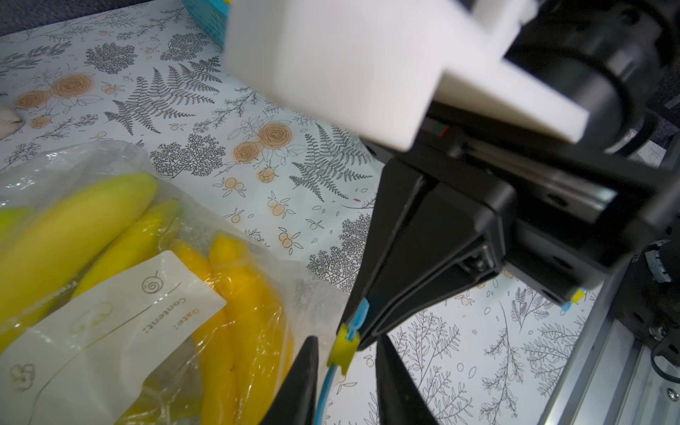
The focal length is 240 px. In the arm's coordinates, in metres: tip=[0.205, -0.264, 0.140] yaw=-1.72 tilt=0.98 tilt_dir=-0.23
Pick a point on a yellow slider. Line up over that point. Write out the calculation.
Yellow slider: pixel (344, 349)
Spot straight below the gripper: (343, 346)
Gap right in the picture ~ 0.000 m
Gap up in the picture ~ -0.001 m
Picture right, in the arm's axes = (cos(yaw), sin(yaw)) = (cos(-1.72), sin(-1.72)) = (-0.149, -0.989)
Picture up, in the arm's axes = (-sin(yaw), cos(yaw)) = (0.989, -0.149)
Move = gap right * picture right + gap up * picture up = 0.000 * (-0.149, -0.989) + (-0.001) * (0.989, -0.149) = (-0.001, 0.000) m
Goal = tip + move = (0.205, -0.264) + (-0.001, 0.000) = (0.204, -0.264) m
Length of the move = sqrt((-0.001)**2 + 0.000**2) = 0.001 m
Lined up to begin with (within 0.02 m)? 0.001 < 0.02, so yes
